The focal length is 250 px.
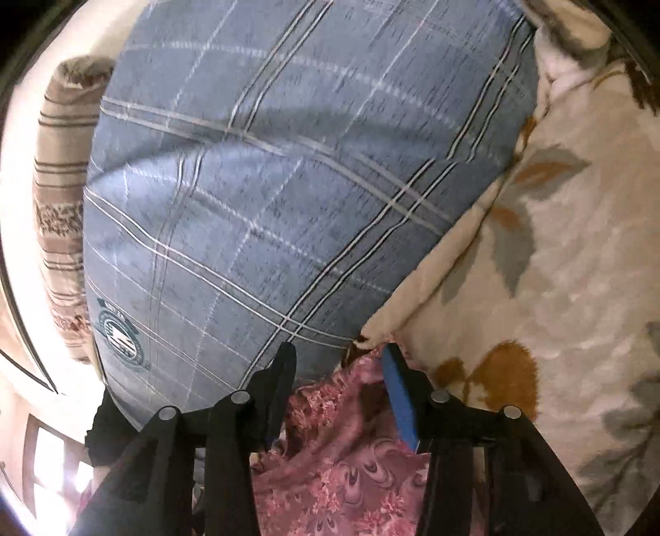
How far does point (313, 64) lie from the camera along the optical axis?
0.342 feet

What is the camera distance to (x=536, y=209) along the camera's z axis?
122 millimetres

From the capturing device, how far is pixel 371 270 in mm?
183

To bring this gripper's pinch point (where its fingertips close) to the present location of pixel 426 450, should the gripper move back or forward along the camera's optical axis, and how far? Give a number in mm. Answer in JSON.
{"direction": "back", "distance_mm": 69}

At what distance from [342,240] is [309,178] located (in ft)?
0.155

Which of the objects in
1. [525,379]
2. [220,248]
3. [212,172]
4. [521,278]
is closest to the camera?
[525,379]

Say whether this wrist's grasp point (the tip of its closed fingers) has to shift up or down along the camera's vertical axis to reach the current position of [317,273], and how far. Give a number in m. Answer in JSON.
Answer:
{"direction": "up", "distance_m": 0.043}

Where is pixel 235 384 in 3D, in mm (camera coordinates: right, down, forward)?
(-113, 120, 266)

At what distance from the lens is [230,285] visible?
0.659 ft

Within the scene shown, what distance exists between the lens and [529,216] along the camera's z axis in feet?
0.414

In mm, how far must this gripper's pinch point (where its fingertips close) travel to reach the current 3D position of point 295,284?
77

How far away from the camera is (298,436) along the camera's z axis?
0.269 m

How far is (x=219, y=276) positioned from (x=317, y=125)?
140 millimetres

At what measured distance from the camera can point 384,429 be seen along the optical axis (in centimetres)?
16.4

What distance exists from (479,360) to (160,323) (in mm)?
298

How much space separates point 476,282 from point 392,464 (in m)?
0.141

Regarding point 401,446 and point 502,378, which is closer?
point 502,378

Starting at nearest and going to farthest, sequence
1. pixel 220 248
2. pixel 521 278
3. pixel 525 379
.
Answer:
pixel 525 379, pixel 521 278, pixel 220 248

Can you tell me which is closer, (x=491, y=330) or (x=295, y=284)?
(x=491, y=330)

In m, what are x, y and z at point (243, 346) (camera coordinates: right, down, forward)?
(-0.086, 0.063, 0.231)

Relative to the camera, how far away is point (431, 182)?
143 mm

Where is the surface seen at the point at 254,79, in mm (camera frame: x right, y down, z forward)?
(-46, -120, 110)

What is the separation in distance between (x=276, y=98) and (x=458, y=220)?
14.6cm

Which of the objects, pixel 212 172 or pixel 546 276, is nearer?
pixel 546 276

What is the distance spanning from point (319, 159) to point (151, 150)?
141 mm

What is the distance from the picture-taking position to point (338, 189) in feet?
0.488

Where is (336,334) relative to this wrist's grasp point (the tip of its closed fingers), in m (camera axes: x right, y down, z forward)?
(0.002, 0.009, 0.091)
